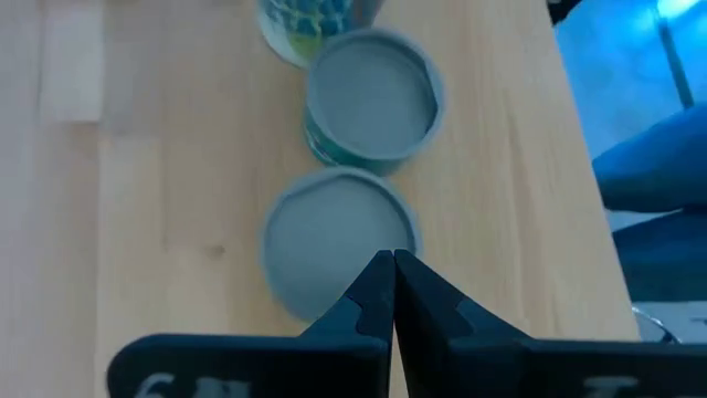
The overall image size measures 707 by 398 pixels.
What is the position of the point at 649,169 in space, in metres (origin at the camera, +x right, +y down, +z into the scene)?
(0.572, -0.065, 0.692)

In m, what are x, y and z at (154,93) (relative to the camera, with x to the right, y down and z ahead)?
(-0.181, -0.098, 0.318)

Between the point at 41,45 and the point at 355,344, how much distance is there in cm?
41.3

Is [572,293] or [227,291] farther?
[227,291]

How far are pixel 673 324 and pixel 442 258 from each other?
162.8cm

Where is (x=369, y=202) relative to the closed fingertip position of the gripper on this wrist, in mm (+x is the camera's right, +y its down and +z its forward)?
(-5, -19, 48)

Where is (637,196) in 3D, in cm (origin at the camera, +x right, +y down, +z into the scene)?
(58.5, -1.4, 73.6)

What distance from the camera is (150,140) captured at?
30.8cm

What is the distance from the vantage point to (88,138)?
29.7 centimetres

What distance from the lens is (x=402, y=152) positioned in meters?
0.161

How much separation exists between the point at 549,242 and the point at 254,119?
0.262 meters

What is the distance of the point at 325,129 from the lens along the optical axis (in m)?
0.154

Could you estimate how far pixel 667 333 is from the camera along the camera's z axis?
1146 millimetres

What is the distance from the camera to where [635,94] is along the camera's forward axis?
1.545 m

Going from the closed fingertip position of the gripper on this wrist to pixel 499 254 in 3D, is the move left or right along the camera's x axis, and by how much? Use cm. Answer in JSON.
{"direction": "right", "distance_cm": 6.5}

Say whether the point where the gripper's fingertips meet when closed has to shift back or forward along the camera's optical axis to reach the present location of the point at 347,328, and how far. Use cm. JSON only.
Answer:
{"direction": "back", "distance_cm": 4.9}

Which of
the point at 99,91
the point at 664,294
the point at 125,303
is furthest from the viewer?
the point at 664,294

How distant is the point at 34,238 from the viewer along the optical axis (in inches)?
10.73

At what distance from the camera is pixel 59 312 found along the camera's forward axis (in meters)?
0.265

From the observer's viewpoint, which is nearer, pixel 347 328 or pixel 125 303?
pixel 347 328

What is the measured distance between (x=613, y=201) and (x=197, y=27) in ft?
2.873

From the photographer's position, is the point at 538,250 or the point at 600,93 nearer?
the point at 538,250

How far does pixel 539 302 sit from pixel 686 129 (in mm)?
693

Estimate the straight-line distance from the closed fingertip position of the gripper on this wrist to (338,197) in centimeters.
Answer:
5.6

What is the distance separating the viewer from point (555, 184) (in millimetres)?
205

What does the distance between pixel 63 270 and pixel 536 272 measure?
33.1cm

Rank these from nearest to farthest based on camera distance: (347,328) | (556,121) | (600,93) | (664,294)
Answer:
(347,328) < (556,121) < (664,294) < (600,93)
